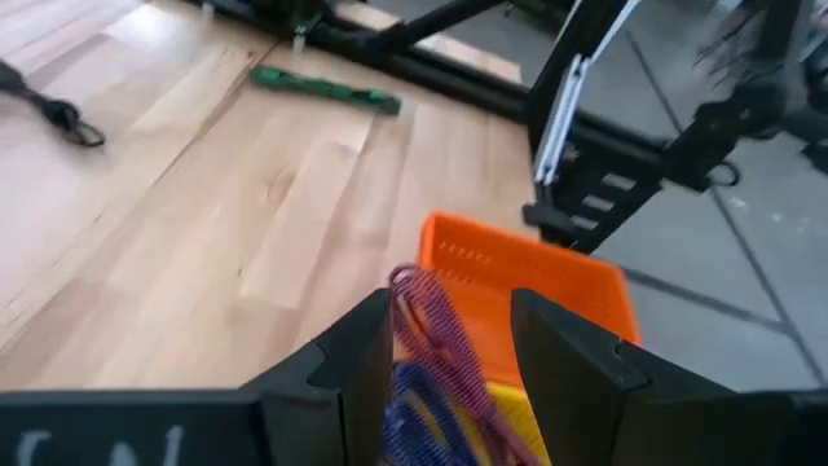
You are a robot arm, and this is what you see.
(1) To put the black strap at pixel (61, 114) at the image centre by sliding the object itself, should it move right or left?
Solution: right
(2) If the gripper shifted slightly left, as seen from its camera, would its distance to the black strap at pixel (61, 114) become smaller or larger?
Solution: smaller
